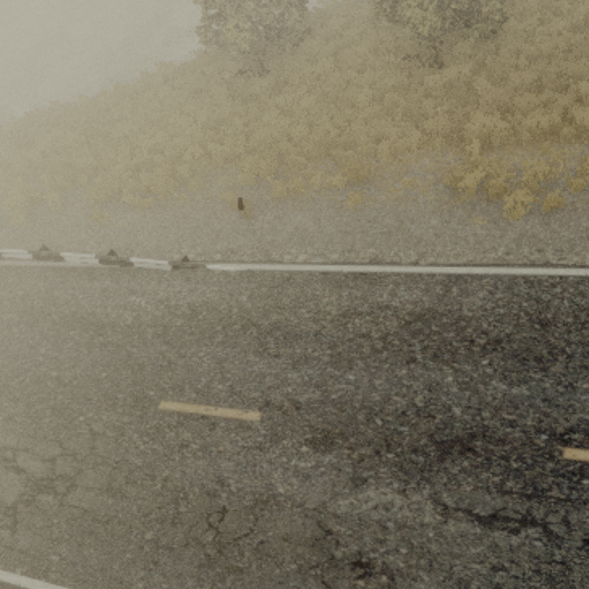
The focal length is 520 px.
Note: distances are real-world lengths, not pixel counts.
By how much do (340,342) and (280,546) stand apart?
3905 millimetres

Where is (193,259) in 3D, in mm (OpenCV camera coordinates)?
(-2427, -756, 12983)

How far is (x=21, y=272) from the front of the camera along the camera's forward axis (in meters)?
14.4

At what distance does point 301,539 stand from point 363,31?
14.8 metres

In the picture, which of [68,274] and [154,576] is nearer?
[154,576]

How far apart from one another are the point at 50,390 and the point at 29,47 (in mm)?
19597

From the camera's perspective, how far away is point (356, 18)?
17802 millimetres

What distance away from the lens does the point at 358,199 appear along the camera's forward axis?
1239 cm

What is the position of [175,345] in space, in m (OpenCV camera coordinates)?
(-2.52, 1.15, 11.16)

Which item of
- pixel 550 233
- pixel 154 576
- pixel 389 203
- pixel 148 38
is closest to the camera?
pixel 154 576

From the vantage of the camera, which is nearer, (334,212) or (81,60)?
(334,212)

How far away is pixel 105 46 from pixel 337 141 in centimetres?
1343

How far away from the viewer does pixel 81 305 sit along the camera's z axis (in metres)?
12.9

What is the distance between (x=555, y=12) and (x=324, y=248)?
31.1 ft

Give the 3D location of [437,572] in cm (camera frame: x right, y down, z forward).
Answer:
(212, 410, 706)

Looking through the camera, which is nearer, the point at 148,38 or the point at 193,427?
the point at 193,427

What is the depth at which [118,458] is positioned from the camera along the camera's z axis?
985 cm

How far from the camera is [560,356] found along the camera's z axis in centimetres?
851

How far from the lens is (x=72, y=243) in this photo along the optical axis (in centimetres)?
1484

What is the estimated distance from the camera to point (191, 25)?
21478mm

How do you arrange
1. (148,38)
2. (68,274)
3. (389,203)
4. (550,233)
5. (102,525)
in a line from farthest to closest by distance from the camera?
(148,38), (68,274), (389,203), (550,233), (102,525)

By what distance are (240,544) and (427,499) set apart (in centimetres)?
319

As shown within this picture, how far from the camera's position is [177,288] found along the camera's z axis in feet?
40.3
